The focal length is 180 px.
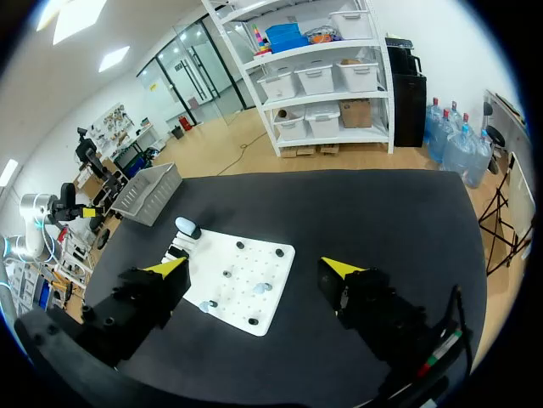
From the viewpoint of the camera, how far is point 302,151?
66.46 inches

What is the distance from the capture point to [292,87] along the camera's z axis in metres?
1.25

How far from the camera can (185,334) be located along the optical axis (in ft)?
0.78

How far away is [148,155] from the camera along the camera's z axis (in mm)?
3260

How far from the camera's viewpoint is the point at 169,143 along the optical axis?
12.812 ft

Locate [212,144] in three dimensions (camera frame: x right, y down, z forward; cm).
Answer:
(-78.1, -88.1, 275.0)

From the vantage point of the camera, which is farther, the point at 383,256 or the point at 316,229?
the point at 316,229

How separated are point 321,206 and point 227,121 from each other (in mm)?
3413

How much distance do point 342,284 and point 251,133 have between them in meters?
2.62

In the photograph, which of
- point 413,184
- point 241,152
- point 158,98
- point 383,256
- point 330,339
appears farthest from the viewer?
point 158,98

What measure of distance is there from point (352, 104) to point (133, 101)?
4535 mm

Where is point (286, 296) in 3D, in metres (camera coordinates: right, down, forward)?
(0.039, 0.148, 0.242)

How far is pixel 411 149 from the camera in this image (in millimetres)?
1197

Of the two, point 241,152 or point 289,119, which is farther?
point 241,152

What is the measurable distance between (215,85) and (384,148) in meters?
3.17

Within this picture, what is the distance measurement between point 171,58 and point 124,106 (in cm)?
155.7

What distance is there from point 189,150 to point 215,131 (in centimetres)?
61.2

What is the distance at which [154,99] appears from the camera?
3488 millimetres

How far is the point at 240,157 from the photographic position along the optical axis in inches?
83.39

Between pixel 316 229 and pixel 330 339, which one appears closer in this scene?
pixel 330 339

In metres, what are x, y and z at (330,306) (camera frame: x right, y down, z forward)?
(0.098, 0.152, 0.206)

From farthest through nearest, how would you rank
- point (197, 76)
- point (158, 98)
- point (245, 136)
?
point (158, 98) > point (197, 76) > point (245, 136)

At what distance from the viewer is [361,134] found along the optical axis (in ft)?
4.40
